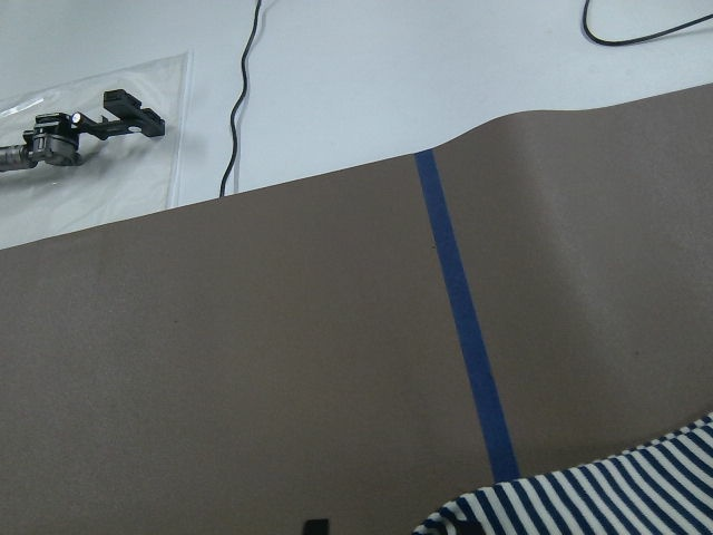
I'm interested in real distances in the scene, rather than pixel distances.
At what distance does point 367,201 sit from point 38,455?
207 mm

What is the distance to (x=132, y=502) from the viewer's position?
229mm

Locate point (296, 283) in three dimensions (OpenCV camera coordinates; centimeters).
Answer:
(-3.1, 0.7, 26.5)

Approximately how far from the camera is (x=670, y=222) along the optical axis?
0.237 metres

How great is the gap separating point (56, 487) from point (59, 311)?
0.318ft

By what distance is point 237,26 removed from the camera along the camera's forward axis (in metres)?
0.564

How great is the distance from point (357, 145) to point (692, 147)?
0.257 m

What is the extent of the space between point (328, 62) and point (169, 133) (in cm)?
16.8

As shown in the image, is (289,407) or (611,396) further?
(289,407)

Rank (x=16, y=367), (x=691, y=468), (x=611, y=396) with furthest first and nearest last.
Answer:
1. (x=16, y=367)
2. (x=611, y=396)
3. (x=691, y=468)

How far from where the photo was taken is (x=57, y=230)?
1.534ft

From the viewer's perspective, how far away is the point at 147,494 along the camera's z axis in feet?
0.752

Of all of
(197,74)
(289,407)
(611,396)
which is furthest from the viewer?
(197,74)

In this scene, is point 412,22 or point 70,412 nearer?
point 70,412

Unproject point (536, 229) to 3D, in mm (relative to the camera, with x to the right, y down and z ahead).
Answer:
(86, -20, 249)

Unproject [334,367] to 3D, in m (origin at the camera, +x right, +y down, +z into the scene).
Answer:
(-0.010, 0.045, 0.239)

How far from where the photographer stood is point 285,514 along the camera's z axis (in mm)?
212

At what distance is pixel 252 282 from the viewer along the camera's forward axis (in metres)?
0.272

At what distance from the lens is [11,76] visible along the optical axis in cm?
60.9

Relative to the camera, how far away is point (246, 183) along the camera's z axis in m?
0.449

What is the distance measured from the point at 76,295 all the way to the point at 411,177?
0.200 m

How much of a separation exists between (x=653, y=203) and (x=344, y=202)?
15.2 centimetres

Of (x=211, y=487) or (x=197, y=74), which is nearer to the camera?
(x=211, y=487)
